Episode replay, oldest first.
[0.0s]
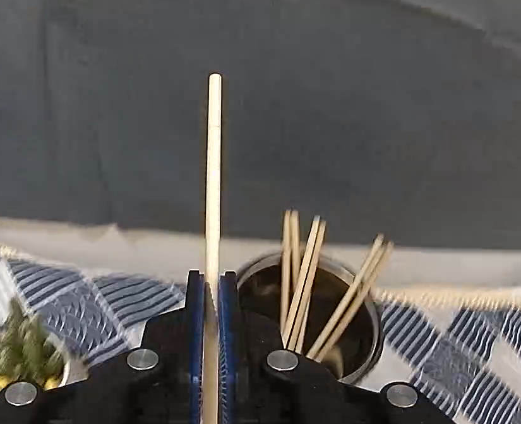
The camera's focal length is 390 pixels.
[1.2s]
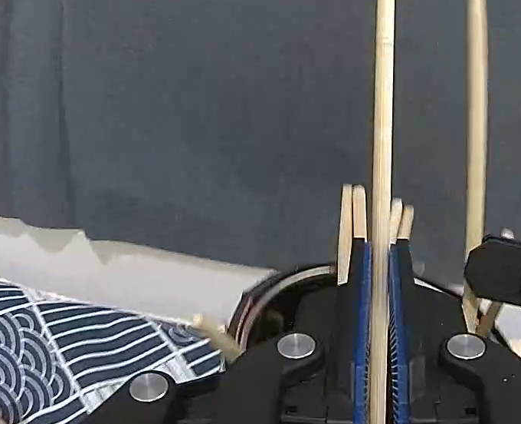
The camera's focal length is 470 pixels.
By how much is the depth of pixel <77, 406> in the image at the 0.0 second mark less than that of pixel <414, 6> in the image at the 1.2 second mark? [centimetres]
18.7 cm
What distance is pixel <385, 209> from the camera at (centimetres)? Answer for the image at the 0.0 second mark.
around 45.5 cm
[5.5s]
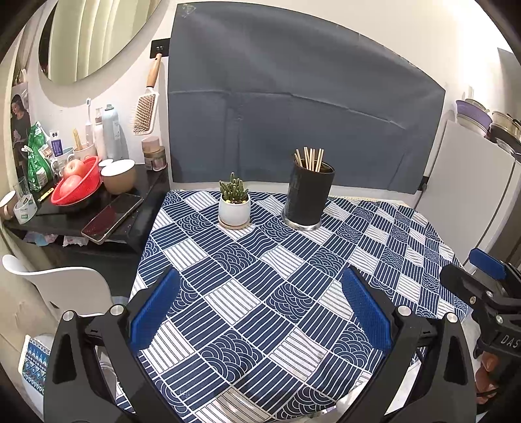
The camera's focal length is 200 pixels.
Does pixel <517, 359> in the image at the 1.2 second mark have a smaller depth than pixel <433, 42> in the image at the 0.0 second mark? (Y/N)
Y
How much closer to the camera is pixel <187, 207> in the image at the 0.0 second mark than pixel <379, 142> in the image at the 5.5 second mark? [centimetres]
23.4 cm
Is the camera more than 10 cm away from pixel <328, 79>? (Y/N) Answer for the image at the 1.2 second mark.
Y
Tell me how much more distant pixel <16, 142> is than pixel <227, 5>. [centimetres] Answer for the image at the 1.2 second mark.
around 6.2 cm
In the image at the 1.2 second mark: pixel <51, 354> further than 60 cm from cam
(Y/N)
N
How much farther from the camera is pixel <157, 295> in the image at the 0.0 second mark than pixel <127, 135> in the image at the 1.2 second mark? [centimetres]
8.1 cm
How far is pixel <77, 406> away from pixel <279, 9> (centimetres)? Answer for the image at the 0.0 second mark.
around 29.9 cm
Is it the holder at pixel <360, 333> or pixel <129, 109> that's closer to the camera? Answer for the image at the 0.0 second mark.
the holder at pixel <360, 333>
